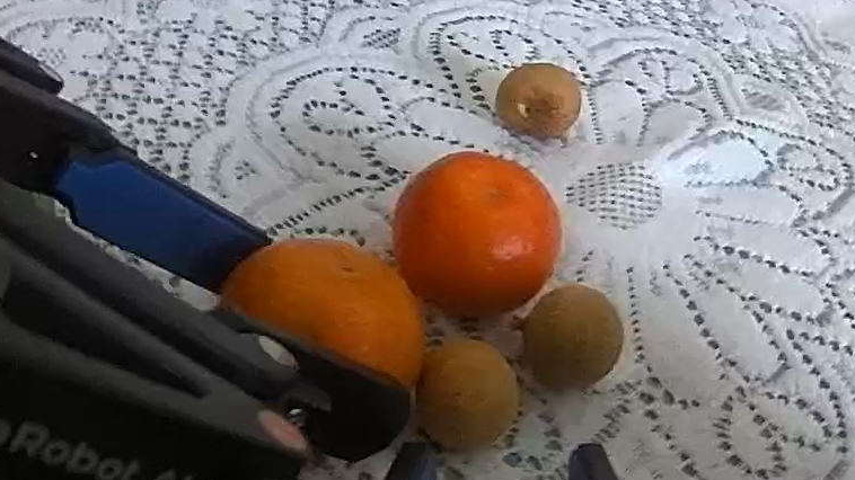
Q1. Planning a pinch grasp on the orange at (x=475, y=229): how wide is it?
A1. About 4.2 centimeters.

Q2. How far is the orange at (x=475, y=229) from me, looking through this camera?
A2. About 20.5 centimeters.

